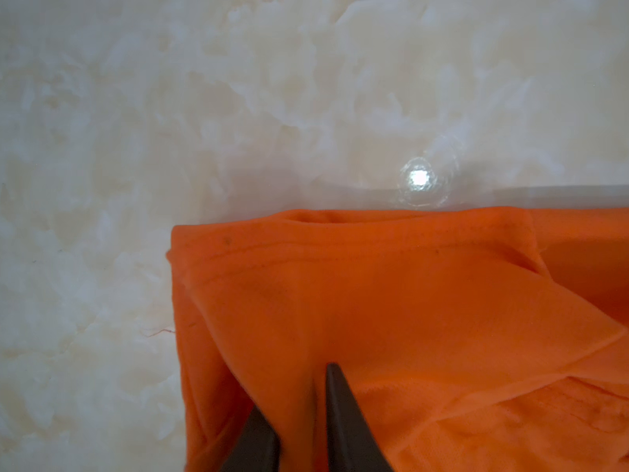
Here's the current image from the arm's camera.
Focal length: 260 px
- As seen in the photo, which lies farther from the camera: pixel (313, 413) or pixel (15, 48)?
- pixel (15, 48)
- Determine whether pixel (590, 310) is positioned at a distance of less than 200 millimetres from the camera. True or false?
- true
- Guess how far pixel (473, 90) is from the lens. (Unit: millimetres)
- 123 millimetres
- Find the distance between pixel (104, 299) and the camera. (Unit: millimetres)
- 165 millimetres
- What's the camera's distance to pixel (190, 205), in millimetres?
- 148 millimetres
